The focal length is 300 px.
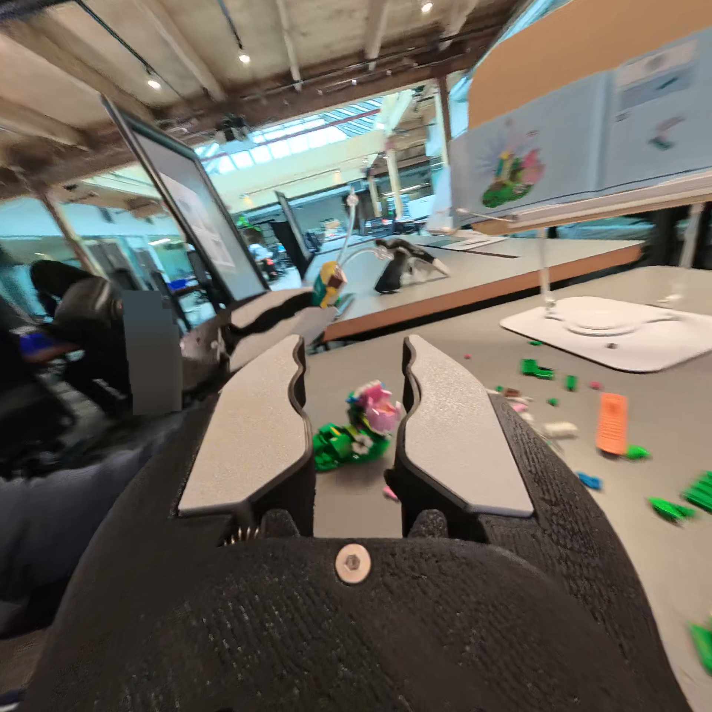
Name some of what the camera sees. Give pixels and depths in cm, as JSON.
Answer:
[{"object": "pink flower", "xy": [381, 412], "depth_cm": 26.6}, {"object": "orange brick separator", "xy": [612, 424], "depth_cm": 25.5}, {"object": "monitor", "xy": [193, 216], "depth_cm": 45.5}]

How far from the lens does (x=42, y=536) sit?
10.45 inches

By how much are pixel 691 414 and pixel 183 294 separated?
430.1 centimetres

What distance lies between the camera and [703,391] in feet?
0.881

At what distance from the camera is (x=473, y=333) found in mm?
500

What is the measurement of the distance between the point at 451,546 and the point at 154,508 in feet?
0.189

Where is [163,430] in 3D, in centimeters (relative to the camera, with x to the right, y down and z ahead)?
(-132.5, 51.5, 205.9)

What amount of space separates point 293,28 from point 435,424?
5907 mm

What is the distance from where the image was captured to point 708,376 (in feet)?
0.931

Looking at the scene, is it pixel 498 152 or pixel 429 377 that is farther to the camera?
pixel 498 152

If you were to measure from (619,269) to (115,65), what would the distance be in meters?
5.877

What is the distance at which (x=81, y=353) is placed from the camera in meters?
2.106

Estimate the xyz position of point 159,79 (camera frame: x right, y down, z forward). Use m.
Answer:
(-2.780, -3.901, 4.221)

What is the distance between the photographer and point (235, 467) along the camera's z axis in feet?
0.225

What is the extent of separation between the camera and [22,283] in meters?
4.934

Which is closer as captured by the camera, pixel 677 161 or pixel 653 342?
pixel 677 161

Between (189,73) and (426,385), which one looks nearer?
(426,385)

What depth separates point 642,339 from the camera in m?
0.359
